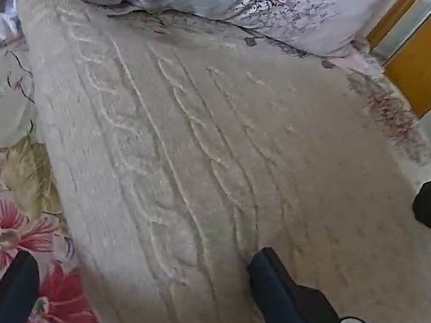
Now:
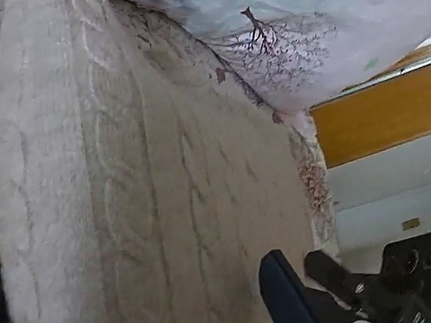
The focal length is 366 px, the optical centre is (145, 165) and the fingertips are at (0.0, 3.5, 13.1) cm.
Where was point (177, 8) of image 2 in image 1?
out of view
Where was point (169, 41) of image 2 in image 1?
[190, 30]
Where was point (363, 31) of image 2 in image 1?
out of view
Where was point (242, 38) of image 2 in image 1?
[247, 2]
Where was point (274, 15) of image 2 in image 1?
out of view
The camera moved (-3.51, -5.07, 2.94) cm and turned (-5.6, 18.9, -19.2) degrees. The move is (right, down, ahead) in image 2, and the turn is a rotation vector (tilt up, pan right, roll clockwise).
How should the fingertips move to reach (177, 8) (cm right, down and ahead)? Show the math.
In image 1: out of view, so can't triangulate
Depth ~ 22.3 cm
Right of the camera ~ 2.1 cm
Down from the camera ~ -10.3 cm
Offset = (right, down, depth) - fingertips = (2.1, -10.3, 22.3) - (0.0, 3.5, 13.1) = (2.1, -13.8, 9.2) cm
Is that point where the fingertips would close? no
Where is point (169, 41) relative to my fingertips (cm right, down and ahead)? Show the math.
In image 1: (190, 30)
Lens distortion: too large to triangulate
Depth ~ 25.5 cm
Right of the camera ~ 1.8 cm
Down from the camera ~ -9.0 cm
Offset = (right, down, depth) - fingertips = (1.8, -9.0, 25.5) - (0.0, 3.5, 13.1) = (1.8, -12.5, 12.4) cm
Is that point where the fingertips would close? no
